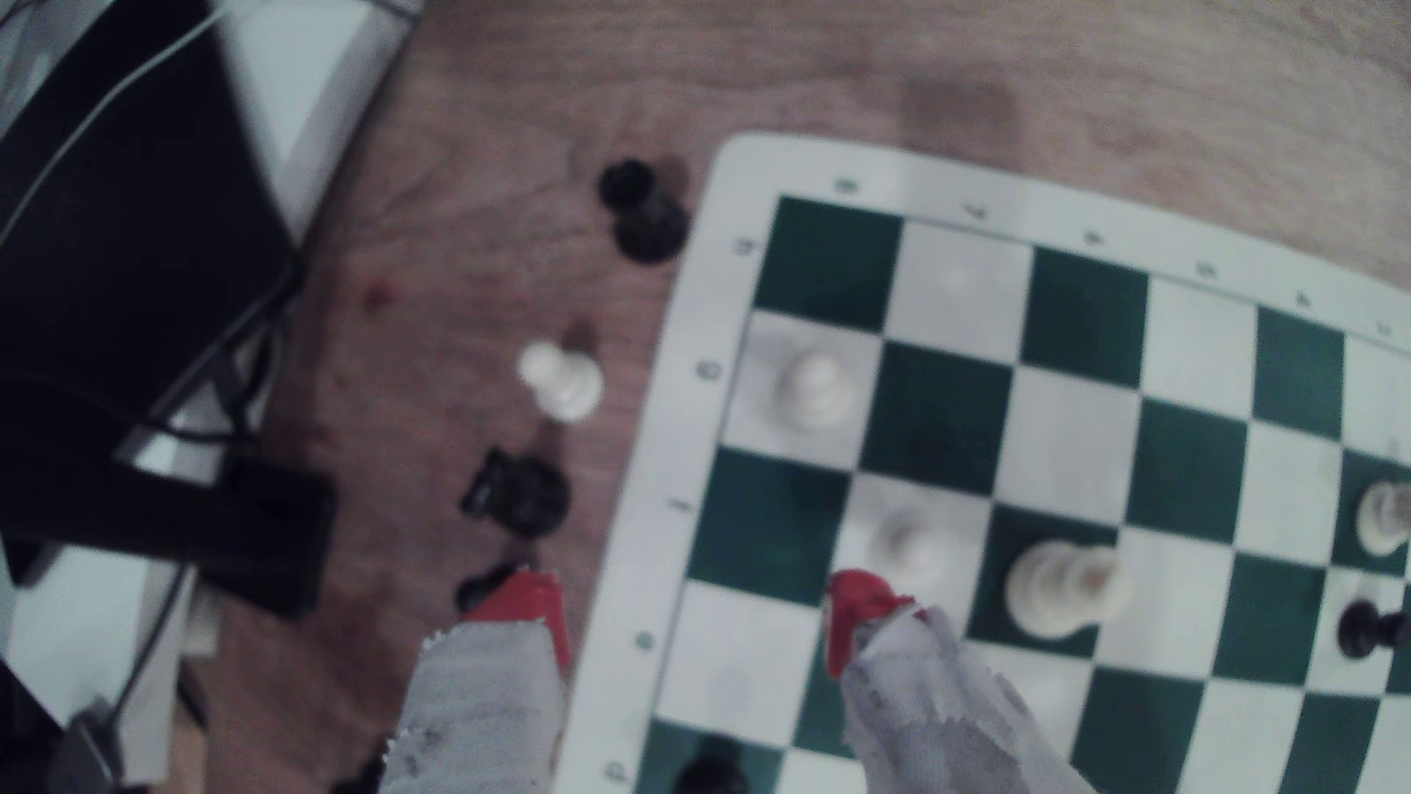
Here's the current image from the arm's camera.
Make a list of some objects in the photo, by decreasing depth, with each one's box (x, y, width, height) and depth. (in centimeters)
black monitor stand: [0, 0, 334, 615]; 28.2 cm
green and white chessboard: [556, 135, 855, 659]; 24.7 cm
black chess piece: [598, 160, 91, 105]; 24.4 cm
white chess pawn: [518, 341, 86, 82]; 24.2 cm
white chess pawn: [777, 351, 78, 78]; 23.6 cm
black chess piece: [460, 447, 110, 93]; 23.0 cm
black chess piece: [455, 563, 65, 52]; 21.2 cm
white chess pawn: [873, 512, 71, 77]; 20.4 cm
white chess pawn: [1356, 482, 55, 75]; 20.1 cm
black chess piece: [1338, 601, 73, 58]; 19.8 cm
white chess pawn: [1005, 540, 128, 100]; 18.5 cm

